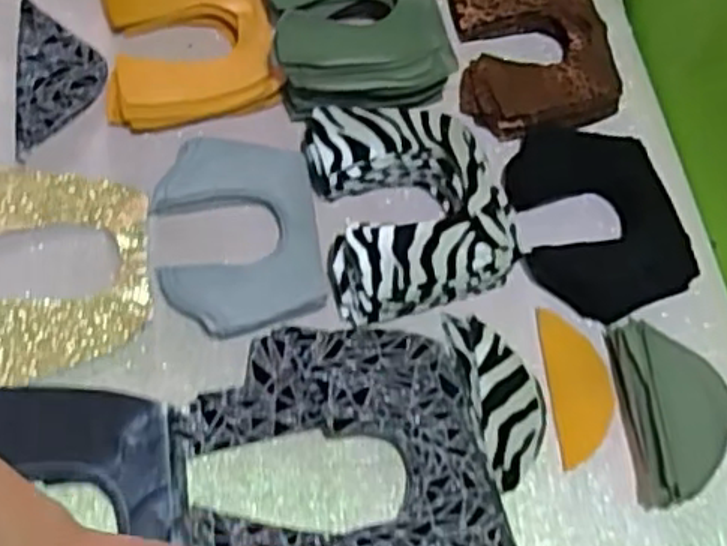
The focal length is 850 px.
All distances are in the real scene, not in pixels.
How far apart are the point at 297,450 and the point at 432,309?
0.146m

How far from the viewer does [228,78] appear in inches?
26.13

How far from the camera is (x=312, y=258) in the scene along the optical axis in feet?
2.034

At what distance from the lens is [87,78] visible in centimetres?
65.0

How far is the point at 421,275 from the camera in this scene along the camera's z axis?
0.593 meters

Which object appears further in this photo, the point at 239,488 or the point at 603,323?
the point at 603,323

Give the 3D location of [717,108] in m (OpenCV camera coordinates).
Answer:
(0.288, -0.137, 0.716)

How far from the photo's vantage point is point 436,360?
59.0cm

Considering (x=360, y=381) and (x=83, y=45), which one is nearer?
(x=360, y=381)

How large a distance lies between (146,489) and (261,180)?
23.6 centimetres

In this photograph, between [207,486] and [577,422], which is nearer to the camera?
[207,486]

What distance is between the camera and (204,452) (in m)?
0.549

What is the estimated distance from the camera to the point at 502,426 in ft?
1.988

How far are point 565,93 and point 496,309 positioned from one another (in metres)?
0.209

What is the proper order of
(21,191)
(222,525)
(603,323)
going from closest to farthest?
1. (222,525)
2. (21,191)
3. (603,323)

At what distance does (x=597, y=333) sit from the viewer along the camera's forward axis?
656 mm

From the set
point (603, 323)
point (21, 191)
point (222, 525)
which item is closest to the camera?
point (222, 525)

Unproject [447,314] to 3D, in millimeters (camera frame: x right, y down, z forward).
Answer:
(60, 29, 642)

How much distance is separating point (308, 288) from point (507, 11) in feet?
1.077

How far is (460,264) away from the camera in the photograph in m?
0.611

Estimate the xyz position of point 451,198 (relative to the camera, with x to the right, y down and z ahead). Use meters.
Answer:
(0.066, -0.058, 0.657)

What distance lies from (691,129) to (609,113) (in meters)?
0.076

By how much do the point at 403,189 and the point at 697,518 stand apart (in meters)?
0.302
